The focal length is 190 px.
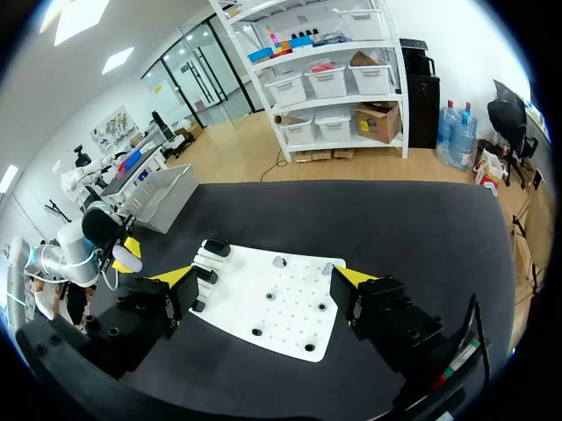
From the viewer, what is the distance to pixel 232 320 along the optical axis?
250mm

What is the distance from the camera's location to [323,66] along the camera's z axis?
95.8 cm

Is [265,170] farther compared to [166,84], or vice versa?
[166,84]

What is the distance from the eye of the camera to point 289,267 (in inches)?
11.15

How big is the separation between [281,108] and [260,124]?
165.6 cm

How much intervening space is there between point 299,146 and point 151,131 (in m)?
4.07

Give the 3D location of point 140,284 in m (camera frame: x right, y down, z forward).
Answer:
(-0.060, 0.037, 0.065)

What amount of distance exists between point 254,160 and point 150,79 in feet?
13.92

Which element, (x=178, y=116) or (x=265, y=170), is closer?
(x=265, y=170)

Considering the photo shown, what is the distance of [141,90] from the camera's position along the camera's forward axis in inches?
133.67

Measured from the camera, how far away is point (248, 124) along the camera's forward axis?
10.203 ft

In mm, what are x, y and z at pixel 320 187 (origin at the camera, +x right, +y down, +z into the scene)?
(106, -37, 384)

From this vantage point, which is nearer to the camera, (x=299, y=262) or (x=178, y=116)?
(x=299, y=262)

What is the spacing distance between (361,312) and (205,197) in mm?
525

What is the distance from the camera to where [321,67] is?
0.97 meters

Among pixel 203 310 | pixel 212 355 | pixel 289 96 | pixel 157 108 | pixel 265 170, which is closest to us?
pixel 212 355

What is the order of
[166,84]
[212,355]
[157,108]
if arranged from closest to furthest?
[212,355] → [166,84] → [157,108]

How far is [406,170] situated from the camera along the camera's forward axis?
1.20m

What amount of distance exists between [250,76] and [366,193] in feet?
4.63

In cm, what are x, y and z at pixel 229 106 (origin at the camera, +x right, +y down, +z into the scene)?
(-85.7, -208.6, 349.3)

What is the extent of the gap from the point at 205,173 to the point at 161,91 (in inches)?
134.08

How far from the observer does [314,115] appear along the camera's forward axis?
150.0cm

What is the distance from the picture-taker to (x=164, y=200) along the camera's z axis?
1.557 ft
